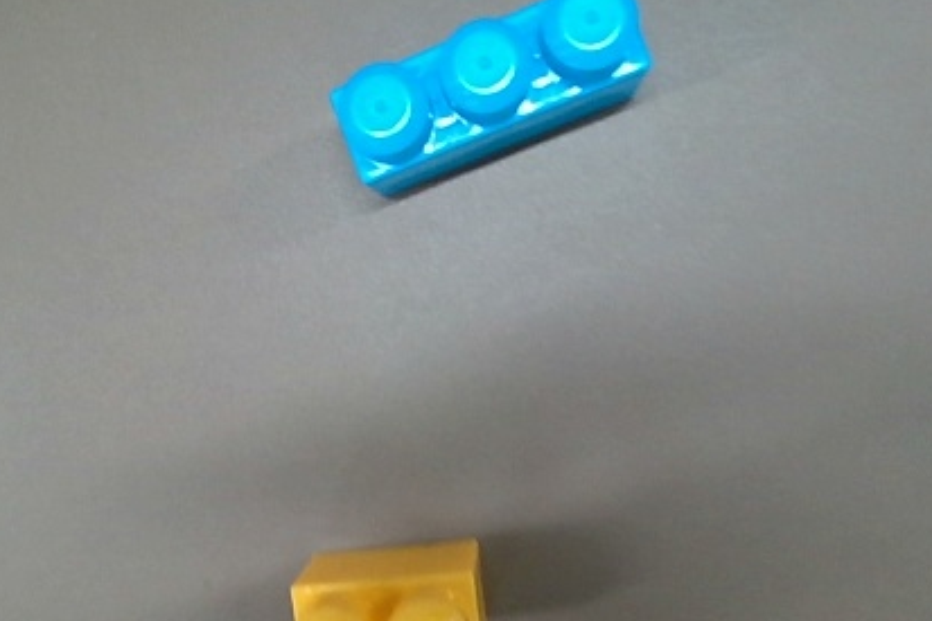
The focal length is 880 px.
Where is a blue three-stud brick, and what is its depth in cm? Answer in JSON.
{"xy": [522, 75], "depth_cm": 25.1}
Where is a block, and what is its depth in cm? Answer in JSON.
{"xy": [400, 610], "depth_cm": 27.8}
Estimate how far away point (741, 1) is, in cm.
28.8
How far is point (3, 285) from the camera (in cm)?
32.9
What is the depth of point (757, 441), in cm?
30.4
